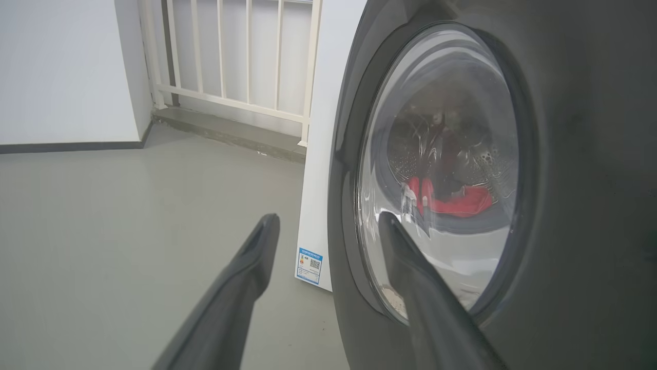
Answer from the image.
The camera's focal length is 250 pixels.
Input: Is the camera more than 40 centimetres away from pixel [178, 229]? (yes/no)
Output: Yes.
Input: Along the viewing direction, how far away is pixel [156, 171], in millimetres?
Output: I'd say 1203 millimetres.
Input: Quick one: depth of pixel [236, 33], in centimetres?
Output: I'd estimate 126.1 centimetres.
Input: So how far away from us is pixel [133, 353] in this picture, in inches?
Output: It's 19.9 inches away.
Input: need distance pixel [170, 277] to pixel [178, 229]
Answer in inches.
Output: approx 8.7 inches
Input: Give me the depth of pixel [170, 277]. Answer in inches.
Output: 27.1 inches, roughly.
